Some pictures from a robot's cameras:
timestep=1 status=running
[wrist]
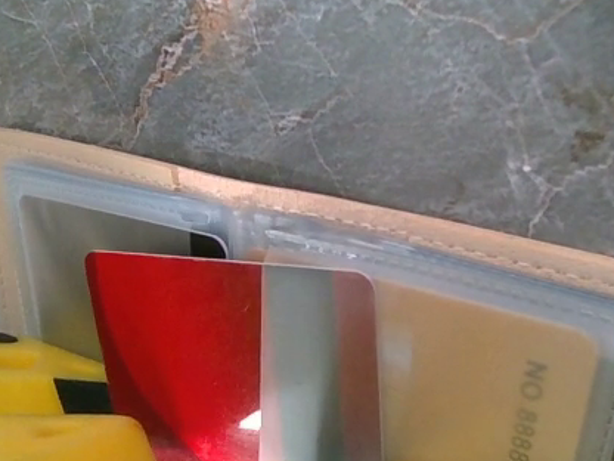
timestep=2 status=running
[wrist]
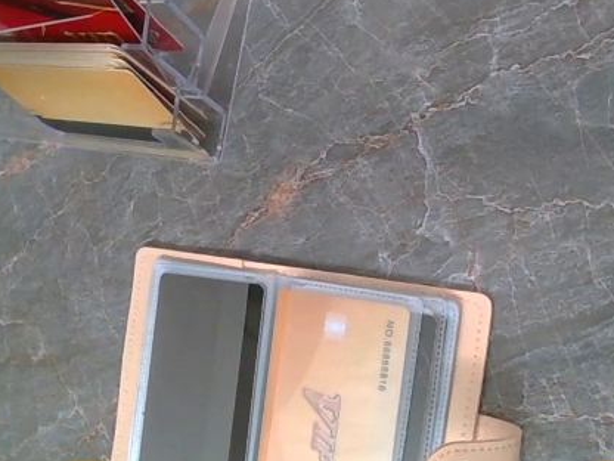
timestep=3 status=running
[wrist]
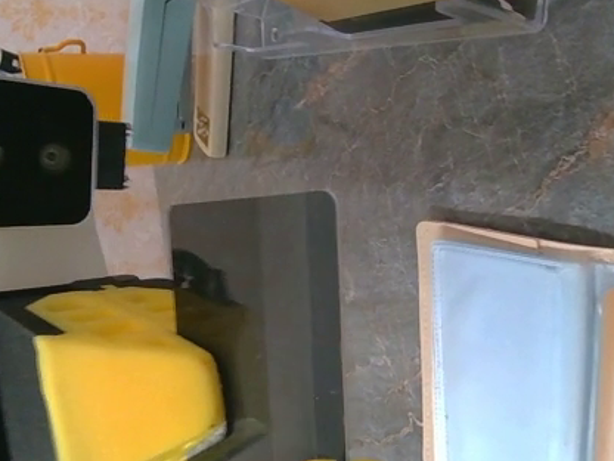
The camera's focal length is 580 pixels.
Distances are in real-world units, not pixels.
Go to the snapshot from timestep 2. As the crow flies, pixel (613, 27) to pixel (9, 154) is 30 cm.
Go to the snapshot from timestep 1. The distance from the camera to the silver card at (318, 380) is 9 cm.
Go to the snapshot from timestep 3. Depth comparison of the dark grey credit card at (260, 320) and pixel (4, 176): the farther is pixel (4, 176).
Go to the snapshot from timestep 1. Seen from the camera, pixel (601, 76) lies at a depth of 7 cm.
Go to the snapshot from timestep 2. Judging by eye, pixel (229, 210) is 25 cm from the camera.
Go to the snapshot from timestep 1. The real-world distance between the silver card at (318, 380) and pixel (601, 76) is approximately 6 cm.
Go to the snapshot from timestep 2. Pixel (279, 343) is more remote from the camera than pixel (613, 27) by 4 cm.
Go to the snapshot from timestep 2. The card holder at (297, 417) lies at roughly 21 cm from the camera.
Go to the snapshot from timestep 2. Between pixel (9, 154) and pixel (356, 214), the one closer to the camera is pixel (356, 214).
